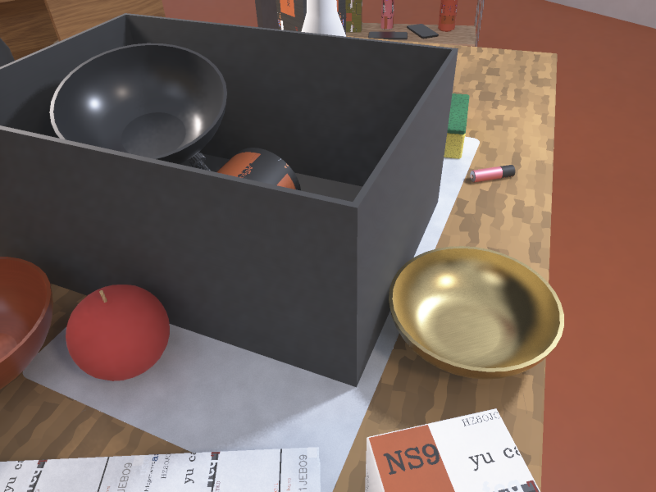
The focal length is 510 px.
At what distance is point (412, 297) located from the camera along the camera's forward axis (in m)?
0.438

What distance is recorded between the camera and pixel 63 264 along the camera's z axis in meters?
0.454

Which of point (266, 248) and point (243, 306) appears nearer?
point (266, 248)

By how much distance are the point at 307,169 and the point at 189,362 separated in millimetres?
285

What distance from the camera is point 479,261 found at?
450mm

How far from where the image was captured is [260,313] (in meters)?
0.378

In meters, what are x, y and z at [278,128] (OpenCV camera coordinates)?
(-0.058, -0.137, 0.587)

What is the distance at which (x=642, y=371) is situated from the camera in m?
1.092

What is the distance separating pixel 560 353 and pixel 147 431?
1016 mm

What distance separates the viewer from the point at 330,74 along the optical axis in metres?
0.518

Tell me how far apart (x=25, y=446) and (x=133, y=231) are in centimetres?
16.9

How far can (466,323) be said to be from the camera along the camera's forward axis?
427 millimetres

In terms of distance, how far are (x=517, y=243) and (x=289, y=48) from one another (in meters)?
0.305

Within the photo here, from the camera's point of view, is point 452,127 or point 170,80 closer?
point 170,80

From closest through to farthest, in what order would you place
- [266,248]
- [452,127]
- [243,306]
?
1. [266,248]
2. [243,306]
3. [452,127]

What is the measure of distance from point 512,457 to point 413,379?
13.8cm

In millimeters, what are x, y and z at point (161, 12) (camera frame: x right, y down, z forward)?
(-629, -879, 1907)

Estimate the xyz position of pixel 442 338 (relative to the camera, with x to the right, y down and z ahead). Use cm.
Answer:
(9.4, 7.6, 41.6)

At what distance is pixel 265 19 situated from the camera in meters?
2.530

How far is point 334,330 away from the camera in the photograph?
354 millimetres

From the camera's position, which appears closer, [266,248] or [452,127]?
[266,248]

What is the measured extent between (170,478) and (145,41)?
0.480 meters

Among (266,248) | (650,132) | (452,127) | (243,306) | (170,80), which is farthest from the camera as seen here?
(650,132)
